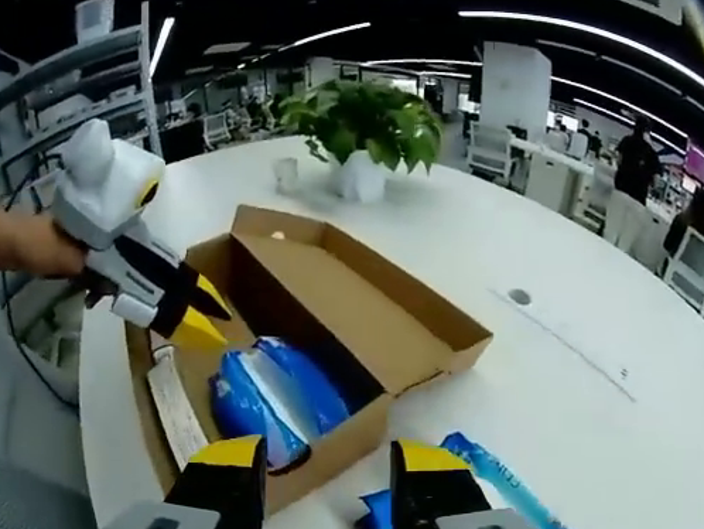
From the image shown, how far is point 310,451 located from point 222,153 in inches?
62.10

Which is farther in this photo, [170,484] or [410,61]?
[410,61]

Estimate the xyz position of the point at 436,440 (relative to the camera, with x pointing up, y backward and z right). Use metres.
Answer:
(-0.154, -0.227, 0.079)

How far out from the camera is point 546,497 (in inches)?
6.45

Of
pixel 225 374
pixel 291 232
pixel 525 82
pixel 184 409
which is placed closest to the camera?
pixel 184 409

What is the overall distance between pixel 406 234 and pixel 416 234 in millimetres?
20

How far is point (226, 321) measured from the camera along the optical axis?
343 millimetres

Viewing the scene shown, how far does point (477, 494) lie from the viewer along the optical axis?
2.31 inches

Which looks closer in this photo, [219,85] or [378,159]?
[378,159]

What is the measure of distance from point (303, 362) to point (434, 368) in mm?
111

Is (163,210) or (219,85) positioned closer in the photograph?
(163,210)

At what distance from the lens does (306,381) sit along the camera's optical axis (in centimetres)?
21.3

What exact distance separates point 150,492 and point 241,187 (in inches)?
32.02

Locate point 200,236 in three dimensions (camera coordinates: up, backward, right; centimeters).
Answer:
(6.3, -55.5, -30.7)

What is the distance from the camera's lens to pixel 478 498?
2.22 inches

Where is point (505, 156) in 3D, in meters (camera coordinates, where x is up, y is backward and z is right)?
(1.169, -2.718, 1.616)

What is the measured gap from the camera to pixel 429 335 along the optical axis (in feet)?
1.03

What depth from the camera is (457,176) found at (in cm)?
99.6

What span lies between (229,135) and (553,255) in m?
5.38

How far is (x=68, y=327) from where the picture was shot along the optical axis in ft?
3.93

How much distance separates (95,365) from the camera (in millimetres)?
263

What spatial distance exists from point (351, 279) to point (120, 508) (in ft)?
1.20

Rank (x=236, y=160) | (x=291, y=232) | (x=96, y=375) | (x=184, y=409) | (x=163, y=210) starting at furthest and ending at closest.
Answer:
(x=236, y=160)
(x=163, y=210)
(x=291, y=232)
(x=96, y=375)
(x=184, y=409)
